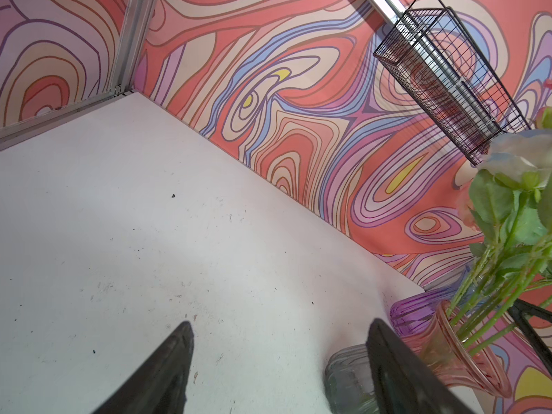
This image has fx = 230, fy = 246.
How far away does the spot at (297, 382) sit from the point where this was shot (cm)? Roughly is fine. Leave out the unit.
35

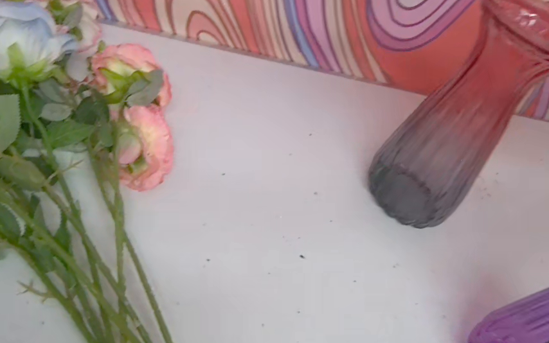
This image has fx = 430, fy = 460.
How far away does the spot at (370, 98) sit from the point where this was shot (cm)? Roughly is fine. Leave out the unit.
63

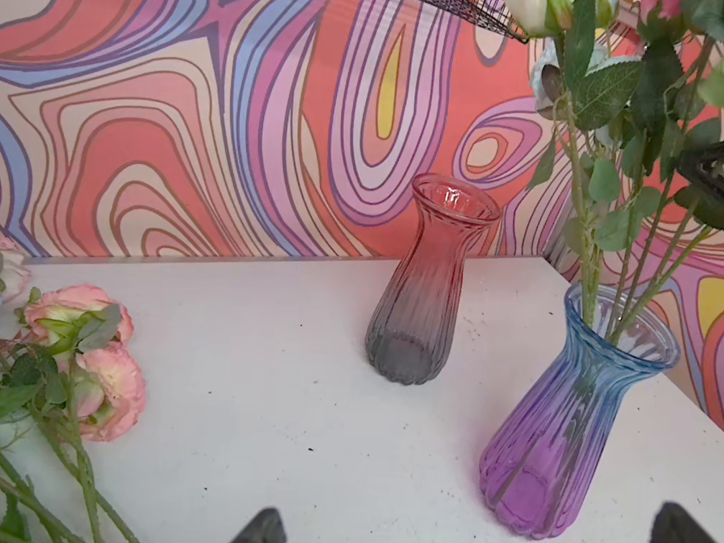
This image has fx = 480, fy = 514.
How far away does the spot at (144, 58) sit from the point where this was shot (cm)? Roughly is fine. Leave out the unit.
58

